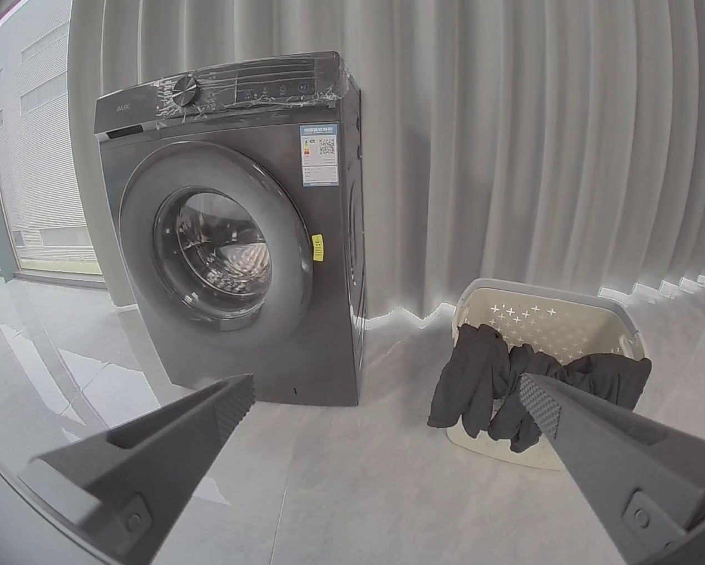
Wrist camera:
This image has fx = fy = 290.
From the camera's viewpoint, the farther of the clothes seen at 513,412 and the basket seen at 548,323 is the basket.
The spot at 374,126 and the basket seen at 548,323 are 76 cm apart.
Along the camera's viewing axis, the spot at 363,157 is 85 cm out.
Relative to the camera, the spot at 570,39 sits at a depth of 60 cm.
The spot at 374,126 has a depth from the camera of 82 cm.
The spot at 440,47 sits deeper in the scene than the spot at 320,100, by 24 cm.
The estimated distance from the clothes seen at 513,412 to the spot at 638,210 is 117 cm.
